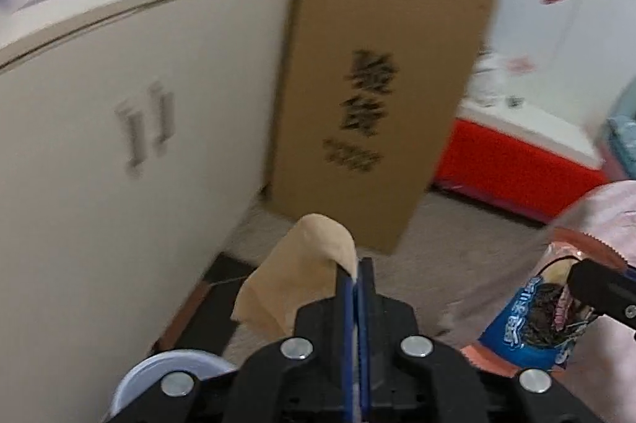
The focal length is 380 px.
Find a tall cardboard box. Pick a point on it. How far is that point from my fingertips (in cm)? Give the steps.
Where the fingertips would meet: at (347, 274), depth ≈ 13.1 cm
Tall cardboard box: at (389, 29), depth ≈ 79.5 cm
Ahead = object depth - fingertip depth = 79.5 - 13.1 = 66.4 cm
Right of the fingertips ≈ 9.0 cm
Down from the fingertips ≈ -35.5 cm
Distance = √(ahead² + right² + down²) = √(66.4² + 9.0² + (-35.5)²) = 75.8 cm
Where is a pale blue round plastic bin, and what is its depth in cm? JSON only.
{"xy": [192, 361], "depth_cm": 54.2}
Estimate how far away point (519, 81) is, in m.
1.447
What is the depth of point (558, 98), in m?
1.434
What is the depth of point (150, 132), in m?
0.503
